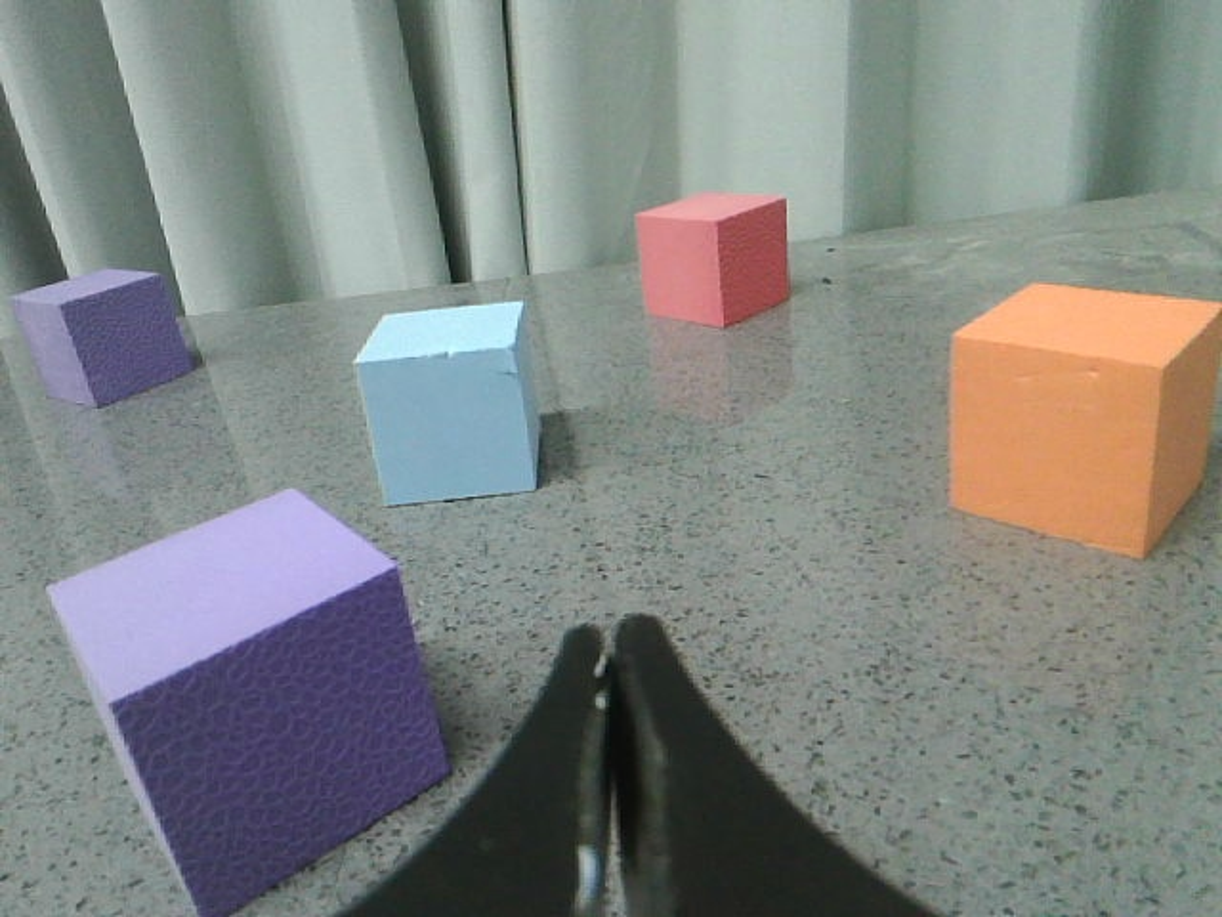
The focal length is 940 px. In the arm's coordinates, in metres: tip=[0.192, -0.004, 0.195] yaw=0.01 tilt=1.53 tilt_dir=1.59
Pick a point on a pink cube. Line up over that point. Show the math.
Pink cube: pixel (715, 253)
Where the gripper would land: below the image
Offset right in the image: about 0.046 m
Offset up in the image: about 0.408 m
Image right, in the arm's axes = (cos(yaw), sin(yaw)) = (cos(0.01), sin(0.01)) = (1.000, 0.010)
Image up, in the arm's axes = (-sin(yaw), cos(yaw)) = (-0.010, 1.000)
Move = offset right * image right + offset up * image up = 0.046 * (1.000, 0.010) + 0.408 * (-0.010, 1.000) = (0.042, 0.408) m
New position = tip + move = (0.192, -0.004) + (0.042, 0.408) = (0.234, 0.404) m
Length of the move = sqrt(0.042^2 + 0.408^2) = 0.410 m
Lined up before moving (within 0.02 m)? 0.410 >= 0.02, so no
